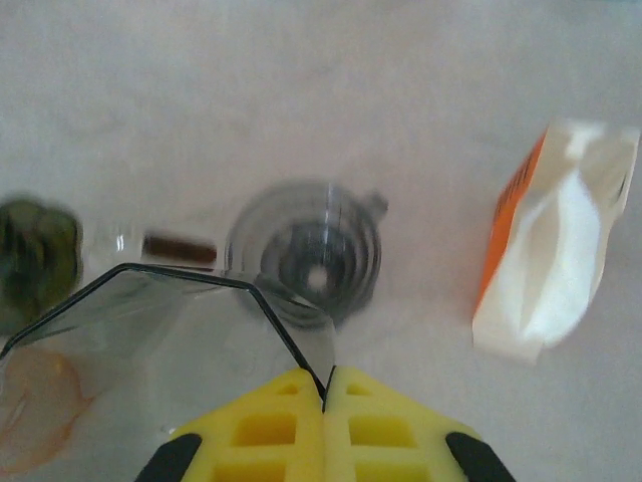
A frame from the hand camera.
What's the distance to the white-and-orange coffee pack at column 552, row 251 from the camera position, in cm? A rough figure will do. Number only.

23

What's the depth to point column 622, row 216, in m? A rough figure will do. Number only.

0.32

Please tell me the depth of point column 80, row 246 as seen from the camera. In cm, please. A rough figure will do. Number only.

26

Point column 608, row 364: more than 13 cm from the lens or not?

yes

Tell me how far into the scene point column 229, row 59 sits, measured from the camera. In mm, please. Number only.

430

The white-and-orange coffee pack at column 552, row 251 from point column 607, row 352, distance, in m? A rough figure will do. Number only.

0.12

